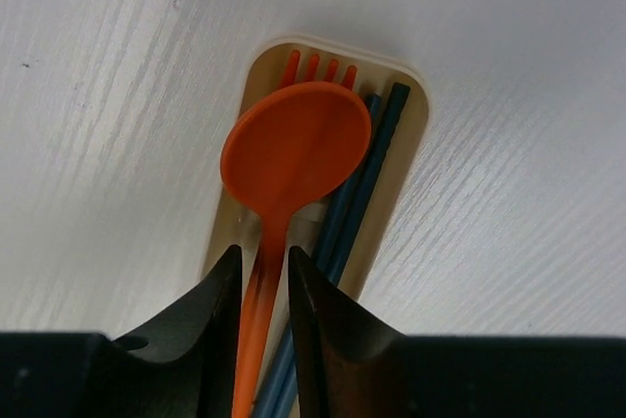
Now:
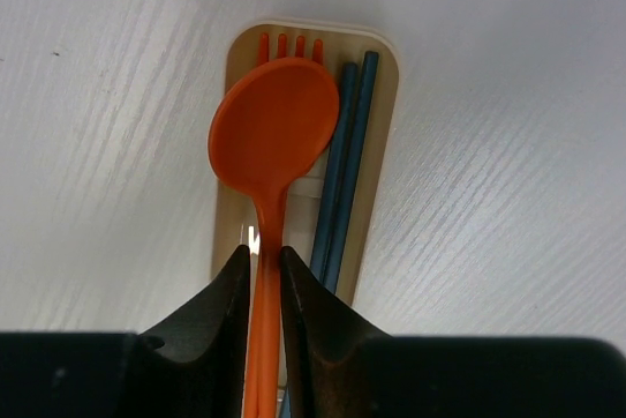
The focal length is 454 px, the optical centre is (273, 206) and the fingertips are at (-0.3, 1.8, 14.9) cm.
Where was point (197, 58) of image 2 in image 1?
[178, 71]
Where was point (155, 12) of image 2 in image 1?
[131, 22]
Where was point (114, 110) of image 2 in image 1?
[90, 125]
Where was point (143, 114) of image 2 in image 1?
[121, 130]
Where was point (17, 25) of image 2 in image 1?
out of view
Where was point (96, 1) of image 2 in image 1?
[67, 10]
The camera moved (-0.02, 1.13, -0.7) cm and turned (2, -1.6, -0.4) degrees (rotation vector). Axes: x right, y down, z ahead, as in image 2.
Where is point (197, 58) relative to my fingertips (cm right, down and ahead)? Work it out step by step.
In image 1: (178, 71)
Lens distortion: small
Corrected for the turn = (178, 71) rotated by (-2, 1.6, 0.4) degrees = (193, 88)
Parallax in y = 88 − 58 = 30 px
Pixels from centre = 88 − 206 = -118 px
Depth = (focal length × move down − pixels from centre × move ahead) ÷ parallax = (454 × 1.13 − (-118) × (-0.7)) ÷ 30 = (513.02 − 82.6) ÷ 30 = 430.42 ÷ 30 = 14.3 cm
Right of the camera = (x − centre x) × depth ÷ focal length = (197 − 273) × 14.3 ÷ 454 = -2.4 cm
Down from the camera = (y − centre y) × depth ÷ focal length = (58 − 206) × 14.3 ÷ 454 = -4.7 cm
Offset = (right, down, depth) − fingertips = (-2.4, -4.7, 14.3) − (-0.3, 1.8, 14.9) = (-2.1, -6.5, -0.6) cm
Would the fingertips close on that exact spot? no
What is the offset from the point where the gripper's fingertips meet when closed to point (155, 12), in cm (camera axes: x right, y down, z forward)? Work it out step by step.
In image 1: (131, 22)
Lens distortion: small
Corrected for the turn = (131, 22) rotated by (-2, 1.6, 0.4) degrees = (148, 41)
Parallax in y = 41 − 12 = 29 px
Pixels from centre = 41 − 206 = -165 px
Depth = (focal length × move down − pixels from centre × move ahead) ÷ parallax = (454 × 1.13 − (-165) × (-0.7)) ÷ 29 = (513.02 − 115.5) ÷ 29 = 397.52 ÷ 29 = 13.7 cm
Right of the camera = (x − centre x) × depth ÷ focal length = (155 − 273) × 13.7 ÷ 454 = -3.6 cm
Down from the camera = (y − centre y) × depth ÷ focal length = (12 − 206) × 13.7 ÷ 454 = -5.9 cm
Offset = (right, down, depth) − fingertips = (-3.6, -5.9, 13.7) − (-0.3, 1.8, 14.9) = (-3.3, -7.7, -1.2) cm
Would the fingertips close on that exact spot? no
